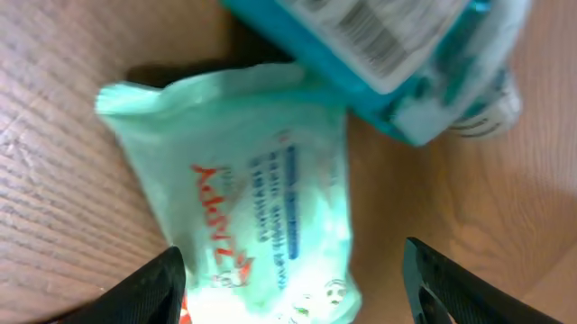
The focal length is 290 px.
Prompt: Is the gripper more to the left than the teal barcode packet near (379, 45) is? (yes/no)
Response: yes

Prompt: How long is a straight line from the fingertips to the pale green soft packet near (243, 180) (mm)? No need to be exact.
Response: 32mm

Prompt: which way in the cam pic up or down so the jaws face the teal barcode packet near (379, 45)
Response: up

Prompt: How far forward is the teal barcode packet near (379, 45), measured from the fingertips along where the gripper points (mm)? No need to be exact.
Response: 13mm

